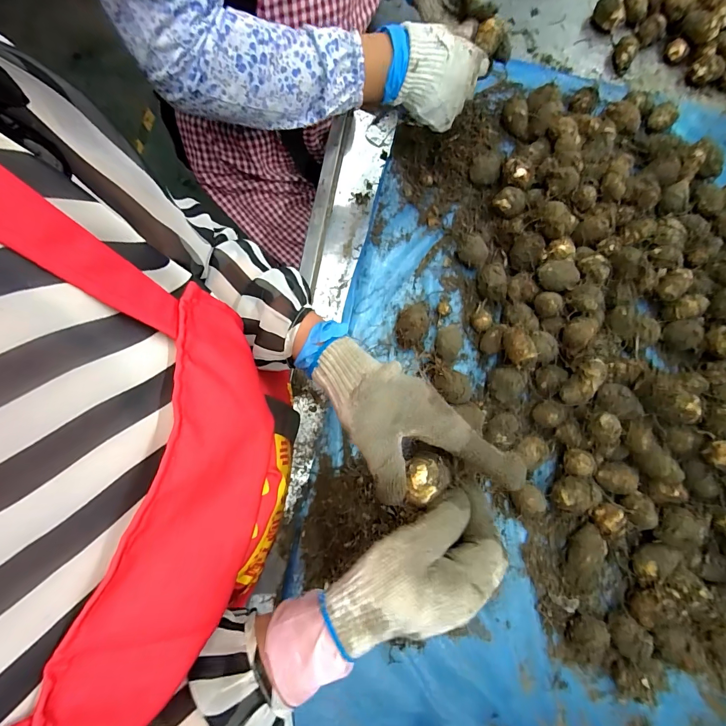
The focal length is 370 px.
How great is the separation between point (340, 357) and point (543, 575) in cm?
37.6

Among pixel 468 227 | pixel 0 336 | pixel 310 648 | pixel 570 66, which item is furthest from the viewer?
pixel 570 66

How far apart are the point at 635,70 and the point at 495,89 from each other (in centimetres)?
24.7

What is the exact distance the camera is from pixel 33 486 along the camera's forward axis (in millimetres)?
149

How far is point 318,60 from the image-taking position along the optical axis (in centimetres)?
36.1

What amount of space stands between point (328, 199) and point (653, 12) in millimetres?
622

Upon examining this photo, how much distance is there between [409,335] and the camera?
0.472 metres

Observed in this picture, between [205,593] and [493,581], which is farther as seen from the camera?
[493,581]

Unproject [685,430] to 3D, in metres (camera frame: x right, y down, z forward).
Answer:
(0.384, 0.080, 0.436)

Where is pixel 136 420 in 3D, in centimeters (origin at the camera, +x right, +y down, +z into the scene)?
(-11.5, 2.9, 18.7)

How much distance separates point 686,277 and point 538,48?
17.27 inches

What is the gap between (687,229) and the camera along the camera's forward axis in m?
0.505

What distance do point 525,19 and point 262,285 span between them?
2.260 ft

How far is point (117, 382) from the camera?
0.180 meters

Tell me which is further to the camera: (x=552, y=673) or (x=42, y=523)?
(x=552, y=673)

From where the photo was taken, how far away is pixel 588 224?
0.499 metres

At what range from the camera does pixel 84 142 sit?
197mm

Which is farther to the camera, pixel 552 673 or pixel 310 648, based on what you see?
pixel 552 673

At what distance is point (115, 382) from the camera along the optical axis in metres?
0.179

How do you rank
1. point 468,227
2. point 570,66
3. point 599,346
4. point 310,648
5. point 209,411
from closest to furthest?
point 209,411 < point 310,648 < point 599,346 < point 468,227 < point 570,66

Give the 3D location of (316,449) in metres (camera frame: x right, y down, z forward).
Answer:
(-0.060, 0.111, 0.472)

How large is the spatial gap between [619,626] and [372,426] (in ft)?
1.327

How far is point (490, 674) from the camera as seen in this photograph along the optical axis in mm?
427
